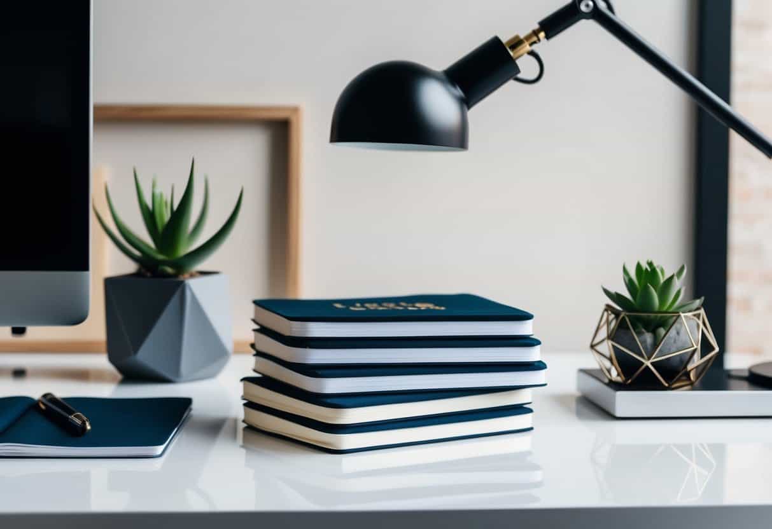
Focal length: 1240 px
the black notebook seen at x=395, y=317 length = 0.199 m.
the concrete planter seen at x=167, y=326 vs the navy blue notebook cover seen at x=398, y=369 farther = The concrete planter.
estimated width of the concrete planter seen at x=167, y=326 = 0.108 m.
the navy blue notebook cover seen at x=398, y=369 tip-to-tip length = 0.202 m.
